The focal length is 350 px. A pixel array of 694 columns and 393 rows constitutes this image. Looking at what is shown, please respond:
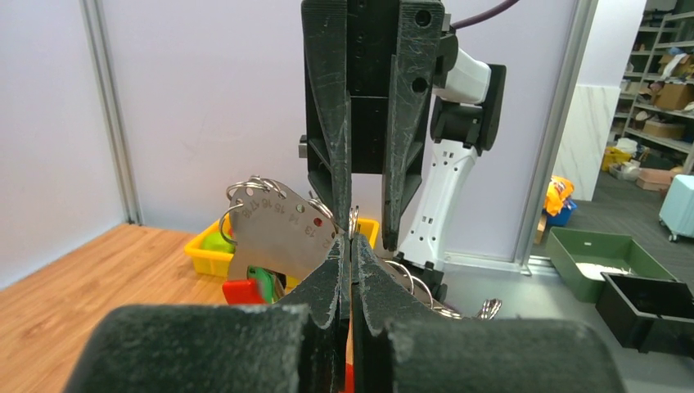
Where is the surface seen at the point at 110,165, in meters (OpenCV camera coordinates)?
(-0.619, -0.087, 0.891)

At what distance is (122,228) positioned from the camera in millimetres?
896

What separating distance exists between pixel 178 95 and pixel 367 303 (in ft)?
2.998

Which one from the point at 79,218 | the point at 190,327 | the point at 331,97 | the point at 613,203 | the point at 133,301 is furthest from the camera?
the point at 613,203

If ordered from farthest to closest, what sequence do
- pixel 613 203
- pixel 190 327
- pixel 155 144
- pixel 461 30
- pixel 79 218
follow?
pixel 613 203 → pixel 155 144 → pixel 79 218 → pixel 461 30 → pixel 190 327

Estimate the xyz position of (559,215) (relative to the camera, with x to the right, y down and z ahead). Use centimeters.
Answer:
(176.5, 13.6, 301.2)

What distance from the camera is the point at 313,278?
0.096 meters

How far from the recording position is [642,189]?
4122 millimetres

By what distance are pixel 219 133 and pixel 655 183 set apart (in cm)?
495.8

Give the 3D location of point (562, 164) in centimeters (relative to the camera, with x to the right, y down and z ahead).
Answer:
(217.5, -36.3, 365.2)

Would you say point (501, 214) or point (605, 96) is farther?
point (605, 96)

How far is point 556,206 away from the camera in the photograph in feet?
9.356

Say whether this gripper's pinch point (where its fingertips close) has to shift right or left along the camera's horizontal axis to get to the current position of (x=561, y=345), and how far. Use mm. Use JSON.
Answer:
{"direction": "right", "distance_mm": 20}

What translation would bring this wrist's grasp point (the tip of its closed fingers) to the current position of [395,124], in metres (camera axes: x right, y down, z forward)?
(0.022, -0.054, 0.023)

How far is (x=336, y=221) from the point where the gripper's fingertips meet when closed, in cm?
1.4

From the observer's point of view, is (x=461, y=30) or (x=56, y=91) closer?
(x=461, y=30)

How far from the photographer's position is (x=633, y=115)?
491.6 centimetres

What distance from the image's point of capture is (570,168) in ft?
11.995

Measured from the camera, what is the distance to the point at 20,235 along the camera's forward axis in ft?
2.270

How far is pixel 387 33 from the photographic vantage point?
0.606 feet

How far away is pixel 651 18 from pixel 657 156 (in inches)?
74.41

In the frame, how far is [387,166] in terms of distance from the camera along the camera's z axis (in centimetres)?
16.8

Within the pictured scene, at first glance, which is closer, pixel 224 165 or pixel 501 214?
pixel 501 214

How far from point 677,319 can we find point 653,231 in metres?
3.269

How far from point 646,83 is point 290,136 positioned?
5.855 meters

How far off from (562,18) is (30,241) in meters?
1.133

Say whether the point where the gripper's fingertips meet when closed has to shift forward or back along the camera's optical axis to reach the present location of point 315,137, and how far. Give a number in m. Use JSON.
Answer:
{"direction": "forward", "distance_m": 0.055}
